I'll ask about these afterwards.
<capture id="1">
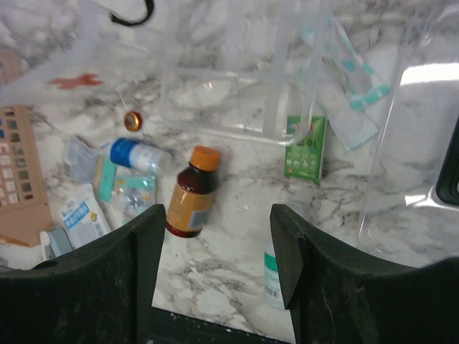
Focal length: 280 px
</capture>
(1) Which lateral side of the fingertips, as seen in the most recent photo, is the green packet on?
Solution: right
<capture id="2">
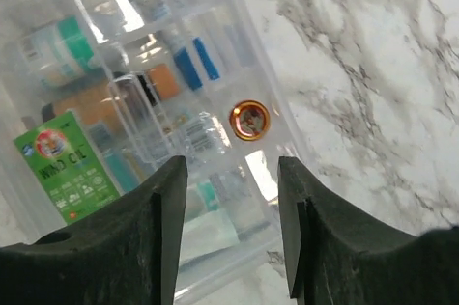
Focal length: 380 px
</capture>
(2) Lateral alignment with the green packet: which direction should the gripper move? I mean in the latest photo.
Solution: left
